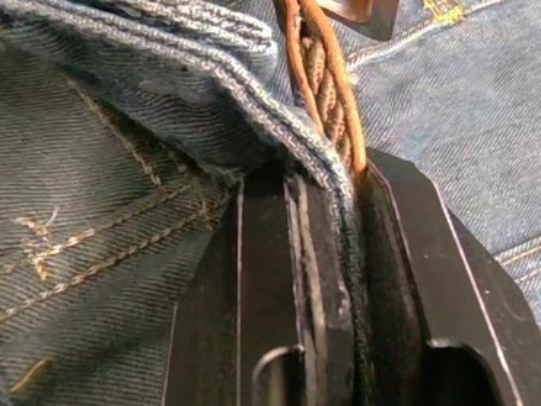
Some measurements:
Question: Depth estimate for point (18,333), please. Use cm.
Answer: 10 centimetres

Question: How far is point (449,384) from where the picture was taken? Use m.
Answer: 0.06 metres

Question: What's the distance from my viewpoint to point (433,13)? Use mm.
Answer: 150 millimetres

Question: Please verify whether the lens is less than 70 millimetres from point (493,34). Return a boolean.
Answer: false

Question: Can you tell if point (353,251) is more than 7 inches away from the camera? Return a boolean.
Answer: false

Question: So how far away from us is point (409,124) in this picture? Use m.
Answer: 0.13 metres

